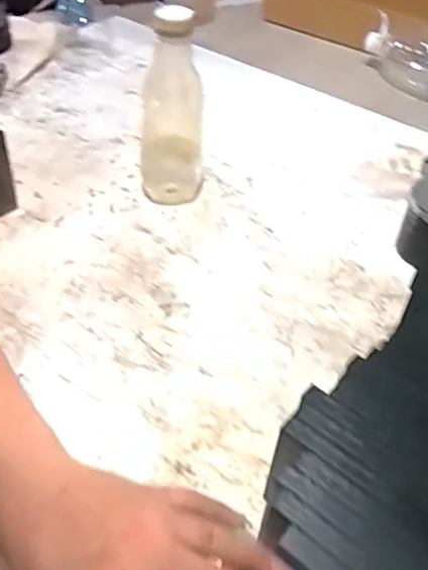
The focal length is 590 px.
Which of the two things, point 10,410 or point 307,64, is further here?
point 307,64

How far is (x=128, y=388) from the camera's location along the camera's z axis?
0.528 metres

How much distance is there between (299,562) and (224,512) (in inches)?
1.91

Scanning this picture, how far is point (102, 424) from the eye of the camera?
49.9 centimetres

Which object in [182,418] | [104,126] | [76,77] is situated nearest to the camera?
[182,418]

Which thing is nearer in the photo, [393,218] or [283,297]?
[283,297]

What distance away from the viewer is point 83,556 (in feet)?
1.002

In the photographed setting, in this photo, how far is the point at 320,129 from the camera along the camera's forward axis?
0.916 m

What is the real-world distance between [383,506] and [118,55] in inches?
36.97

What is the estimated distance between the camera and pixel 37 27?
1.135 m

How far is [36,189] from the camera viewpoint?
73.7 centimetres

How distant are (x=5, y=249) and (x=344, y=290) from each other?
377 mm

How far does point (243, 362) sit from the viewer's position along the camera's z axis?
55.6 centimetres

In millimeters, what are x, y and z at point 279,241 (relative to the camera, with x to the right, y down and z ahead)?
(76, -52, 692)

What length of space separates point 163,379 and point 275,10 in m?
0.962

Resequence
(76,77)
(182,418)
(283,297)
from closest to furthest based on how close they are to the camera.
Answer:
1. (182,418)
2. (283,297)
3. (76,77)

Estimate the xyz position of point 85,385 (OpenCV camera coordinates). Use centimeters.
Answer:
(-11.5, 9.0, 52.8)

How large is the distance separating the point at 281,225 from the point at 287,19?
0.688m

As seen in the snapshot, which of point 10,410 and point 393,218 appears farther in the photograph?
point 393,218

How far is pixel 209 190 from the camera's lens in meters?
0.753

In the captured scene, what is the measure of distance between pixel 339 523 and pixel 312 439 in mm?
55

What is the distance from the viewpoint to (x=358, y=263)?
66.8 cm

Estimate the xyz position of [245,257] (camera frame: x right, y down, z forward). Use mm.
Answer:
(36, -32, 669)
